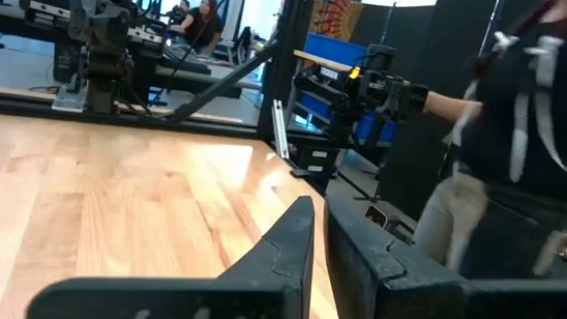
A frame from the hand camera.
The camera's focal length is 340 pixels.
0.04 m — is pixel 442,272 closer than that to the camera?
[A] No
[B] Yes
A
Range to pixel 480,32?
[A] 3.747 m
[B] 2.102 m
B
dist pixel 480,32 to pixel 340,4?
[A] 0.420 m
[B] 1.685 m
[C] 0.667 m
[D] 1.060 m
B
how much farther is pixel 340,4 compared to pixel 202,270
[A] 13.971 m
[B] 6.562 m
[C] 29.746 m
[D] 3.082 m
D
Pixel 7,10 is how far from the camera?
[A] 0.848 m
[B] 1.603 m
A
